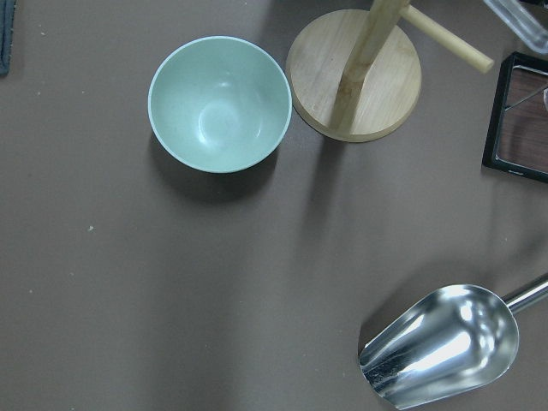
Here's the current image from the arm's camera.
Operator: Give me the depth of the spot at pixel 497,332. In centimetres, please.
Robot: 37.6 centimetres
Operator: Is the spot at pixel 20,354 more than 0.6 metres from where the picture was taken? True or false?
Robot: False
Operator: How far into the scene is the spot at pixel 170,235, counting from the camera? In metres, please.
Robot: 0.407 metres
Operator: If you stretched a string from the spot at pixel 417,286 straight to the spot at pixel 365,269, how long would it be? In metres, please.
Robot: 0.057 metres
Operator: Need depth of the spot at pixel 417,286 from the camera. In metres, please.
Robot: 0.412 metres
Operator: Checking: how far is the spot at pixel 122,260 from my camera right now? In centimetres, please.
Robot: 40.1 centimetres
